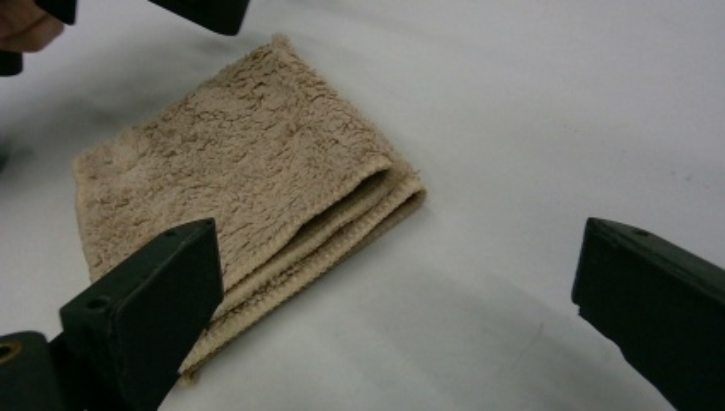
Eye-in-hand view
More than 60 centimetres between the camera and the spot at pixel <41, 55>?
no
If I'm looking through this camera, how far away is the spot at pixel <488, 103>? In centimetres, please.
17.3 centimetres
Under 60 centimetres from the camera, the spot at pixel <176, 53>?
yes
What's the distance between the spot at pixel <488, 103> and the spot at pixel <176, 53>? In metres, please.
0.211 metres
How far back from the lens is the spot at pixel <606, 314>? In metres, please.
0.080 metres
